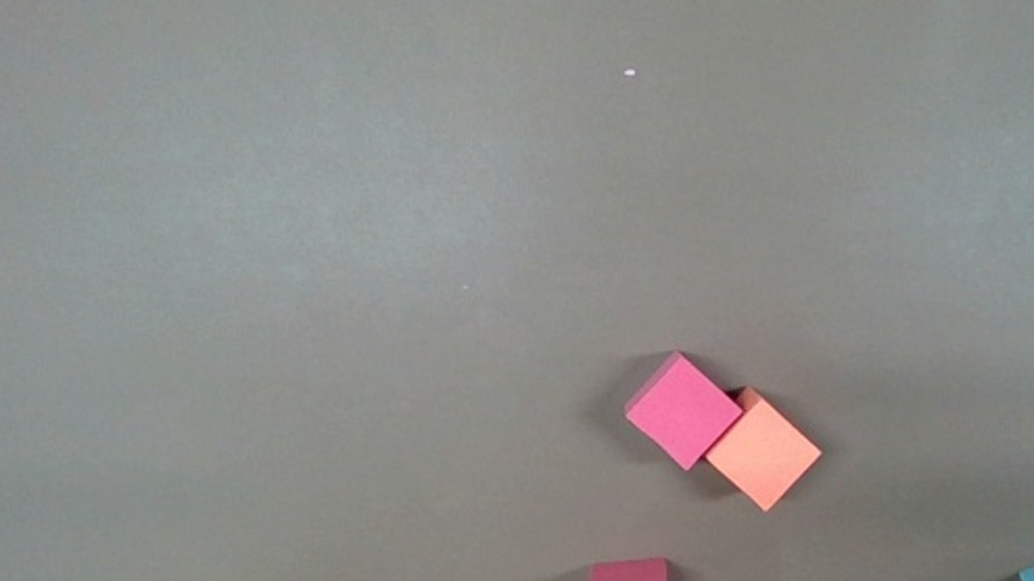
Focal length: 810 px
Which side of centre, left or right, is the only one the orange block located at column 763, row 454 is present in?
Right.
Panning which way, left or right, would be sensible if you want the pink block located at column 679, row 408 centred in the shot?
Right.
